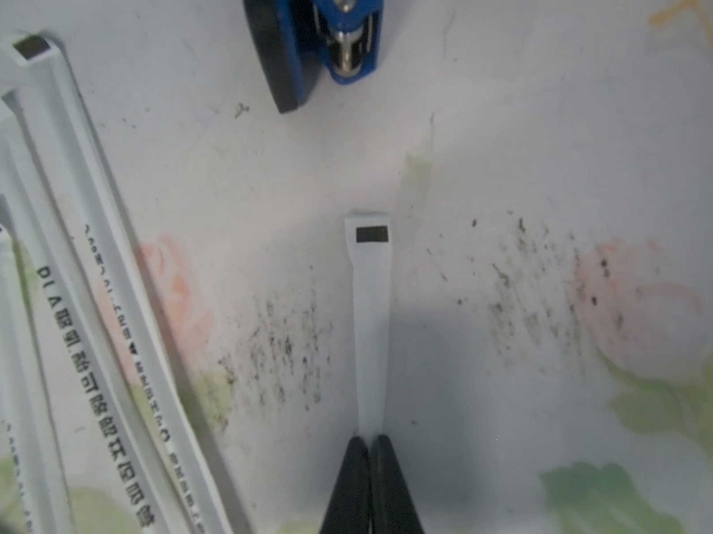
Tell me the distance between the single straw near (372, 323) and point (131, 257). Report lengths in cm. Roughly is fine. Leave out the unit. 9
Estimate the camera's range to the single straw near (372, 323). Report lengths in cm. Roughly is fine. Leave out the unit. 10
How far does the camera sit from point (55, 80), in cm? Roughly is fine. Leave out the unit. 12
What's the depth of point (363, 134) in this frame, in cm? Roughly is fine. Leave out the unit. 10
What distance separates point (546, 135) from the camera, in cm? Roughly is fine. Leave out the unit. 10
does point (52, 260) exceed 4.6 centimetres in distance from the camera
Reply YES or NO. YES
Point (131, 257): less than 4 centimetres from camera? Reply YES or NO. NO
